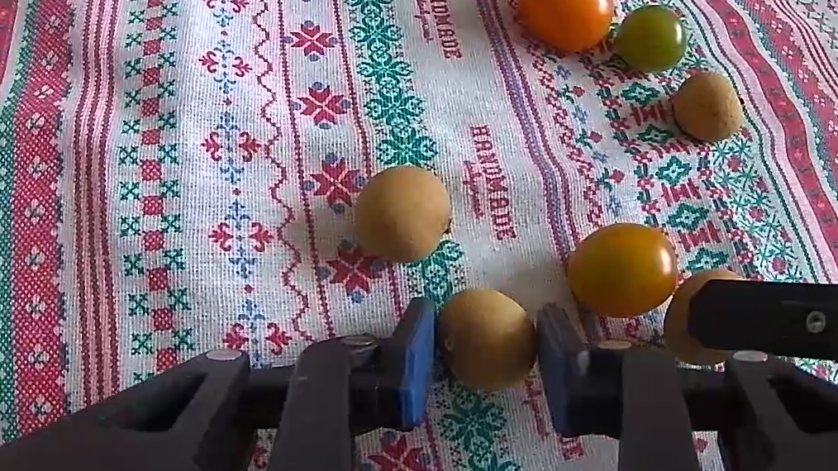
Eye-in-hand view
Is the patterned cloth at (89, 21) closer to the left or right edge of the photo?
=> left
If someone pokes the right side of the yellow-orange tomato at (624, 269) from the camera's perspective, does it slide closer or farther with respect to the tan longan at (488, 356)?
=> closer
